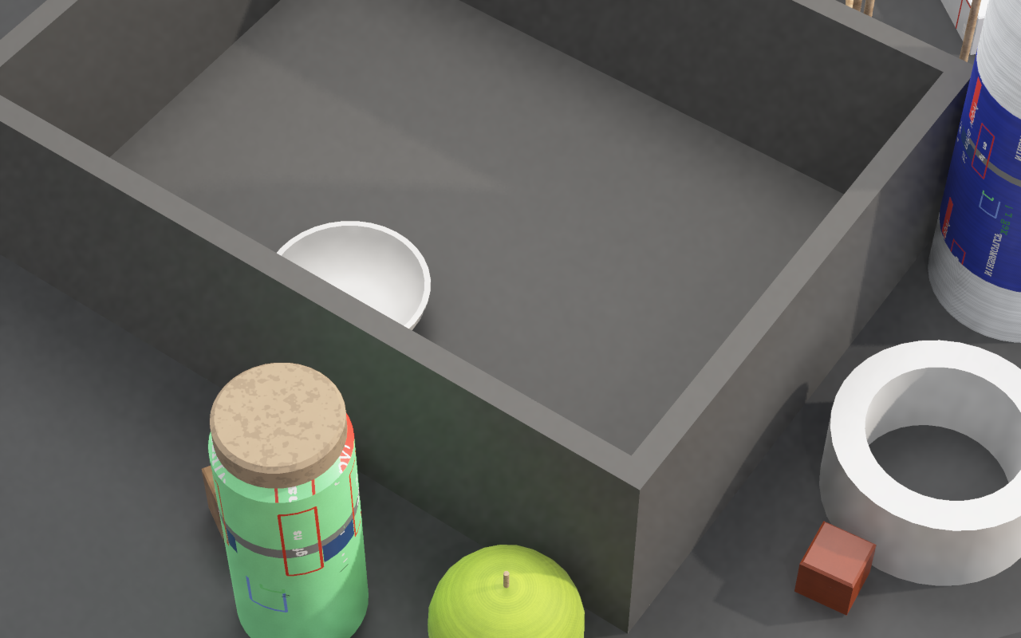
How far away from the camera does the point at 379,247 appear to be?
46.05 inches

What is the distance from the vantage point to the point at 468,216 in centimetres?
120.6

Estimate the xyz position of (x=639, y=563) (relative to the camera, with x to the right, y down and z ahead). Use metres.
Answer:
(0.057, 0.108, 1.016)

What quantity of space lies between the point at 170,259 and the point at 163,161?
0.162 m

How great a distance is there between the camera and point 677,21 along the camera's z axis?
1203 mm

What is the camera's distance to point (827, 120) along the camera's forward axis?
1.185 meters

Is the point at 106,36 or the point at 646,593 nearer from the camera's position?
the point at 646,593

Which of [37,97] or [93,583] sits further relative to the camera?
[37,97]

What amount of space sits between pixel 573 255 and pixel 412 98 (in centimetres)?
14.1

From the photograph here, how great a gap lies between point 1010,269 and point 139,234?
16.55 inches

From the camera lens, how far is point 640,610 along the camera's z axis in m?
1.057

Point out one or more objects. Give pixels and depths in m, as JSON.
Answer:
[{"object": "jar", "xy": [289, 503], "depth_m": 0.942}, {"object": "cube", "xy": [834, 568], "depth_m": 1.047}]

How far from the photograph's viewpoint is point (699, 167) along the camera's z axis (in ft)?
4.028

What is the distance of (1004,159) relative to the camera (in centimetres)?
106.8

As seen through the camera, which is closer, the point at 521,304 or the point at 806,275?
the point at 806,275

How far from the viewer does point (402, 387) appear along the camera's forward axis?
1.027 meters

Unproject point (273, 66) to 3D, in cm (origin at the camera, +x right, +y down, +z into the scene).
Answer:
(-13.1, -14.0, 127.3)

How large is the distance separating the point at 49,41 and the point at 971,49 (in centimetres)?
50.6
